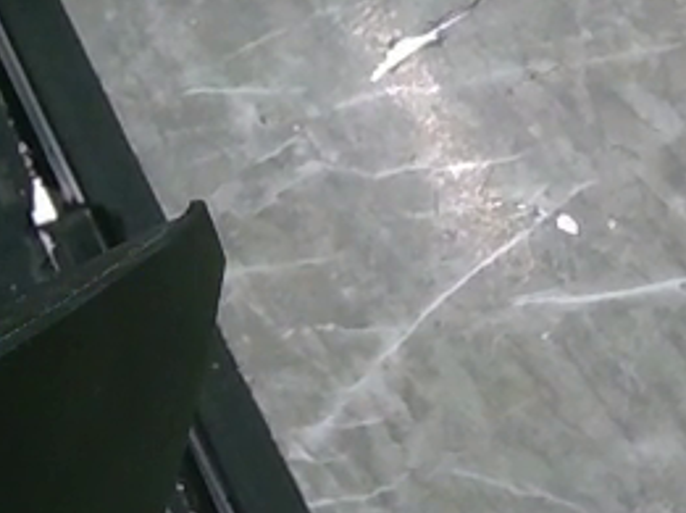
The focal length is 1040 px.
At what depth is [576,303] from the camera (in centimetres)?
34.3

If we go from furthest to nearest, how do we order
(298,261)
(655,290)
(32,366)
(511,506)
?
(298,261), (511,506), (655,290), (32,366)

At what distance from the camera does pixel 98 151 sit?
1.421ft

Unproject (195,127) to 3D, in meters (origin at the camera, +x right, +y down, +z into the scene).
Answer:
(-0.055, -0.050, 0.410)

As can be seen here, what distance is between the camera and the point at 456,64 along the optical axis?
0.36 meters

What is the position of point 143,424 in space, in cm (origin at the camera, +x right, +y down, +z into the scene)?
(-2.3, 2.0, 13.4)

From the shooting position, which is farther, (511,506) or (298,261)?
(298,261)

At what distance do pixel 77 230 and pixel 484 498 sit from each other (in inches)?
7.58

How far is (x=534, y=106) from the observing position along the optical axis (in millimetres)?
349

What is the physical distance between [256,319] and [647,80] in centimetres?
16.7

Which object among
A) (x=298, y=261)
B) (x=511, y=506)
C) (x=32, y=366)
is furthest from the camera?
(x=298, y=261)

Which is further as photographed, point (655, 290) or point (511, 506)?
point (511, 506)

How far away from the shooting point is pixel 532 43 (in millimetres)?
350

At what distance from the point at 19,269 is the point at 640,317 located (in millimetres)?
248

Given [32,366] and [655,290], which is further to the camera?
[655,290]

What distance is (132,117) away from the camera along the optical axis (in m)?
0.42

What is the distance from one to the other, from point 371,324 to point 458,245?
0.140 ft

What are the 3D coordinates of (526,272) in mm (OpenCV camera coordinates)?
(63, 6, 351)

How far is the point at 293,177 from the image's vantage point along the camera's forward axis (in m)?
0.39

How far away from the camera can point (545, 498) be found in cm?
34.9

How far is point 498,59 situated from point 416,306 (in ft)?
0.30

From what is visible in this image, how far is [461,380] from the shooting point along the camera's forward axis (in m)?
0.36

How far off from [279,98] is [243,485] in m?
0.14
